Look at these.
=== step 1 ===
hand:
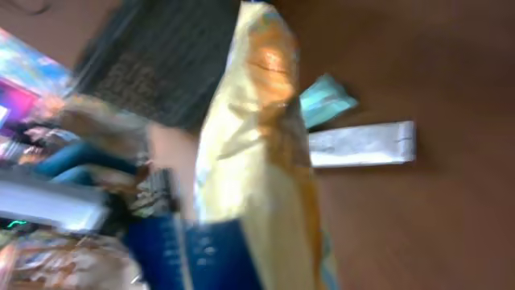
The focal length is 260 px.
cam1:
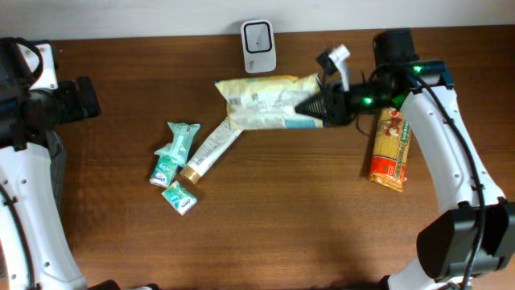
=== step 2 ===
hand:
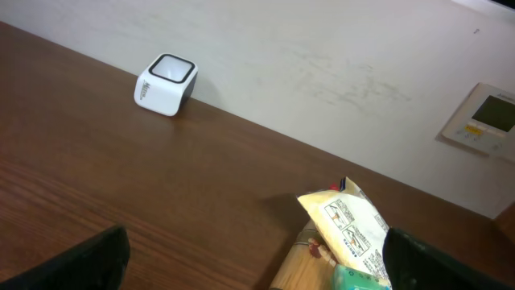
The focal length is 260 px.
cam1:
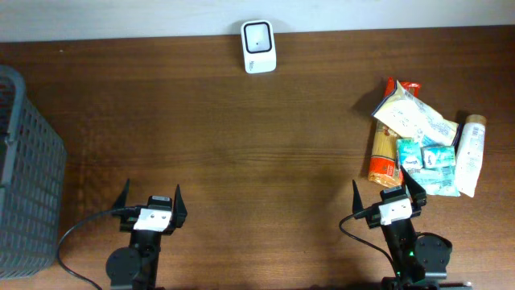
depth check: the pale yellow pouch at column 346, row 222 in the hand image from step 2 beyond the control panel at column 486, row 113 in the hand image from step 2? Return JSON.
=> {"answer": false}
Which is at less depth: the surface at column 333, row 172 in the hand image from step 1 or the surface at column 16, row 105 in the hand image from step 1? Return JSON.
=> {"answer": "surface at column 333, row 172 in the hand image from step 1"}
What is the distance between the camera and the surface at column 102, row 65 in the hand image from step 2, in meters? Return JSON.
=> {"answer_m": 0.63}
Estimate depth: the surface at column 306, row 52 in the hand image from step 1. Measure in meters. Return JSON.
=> {"answer_m": 0.56}
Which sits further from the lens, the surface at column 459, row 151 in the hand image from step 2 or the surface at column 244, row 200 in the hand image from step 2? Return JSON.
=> {"answer": "surface at column 459, row 151 in the hand image from step 2"}
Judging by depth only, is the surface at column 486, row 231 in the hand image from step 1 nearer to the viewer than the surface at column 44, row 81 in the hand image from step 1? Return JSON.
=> {"answer": true}
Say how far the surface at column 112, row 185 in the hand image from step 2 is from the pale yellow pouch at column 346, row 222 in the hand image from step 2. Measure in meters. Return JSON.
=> {"answer_m": 0.29}
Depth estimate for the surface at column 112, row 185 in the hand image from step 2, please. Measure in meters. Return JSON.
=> {"answer_m": 0.33}
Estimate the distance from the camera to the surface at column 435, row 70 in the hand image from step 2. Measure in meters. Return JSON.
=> {"answer_m": 0.52}
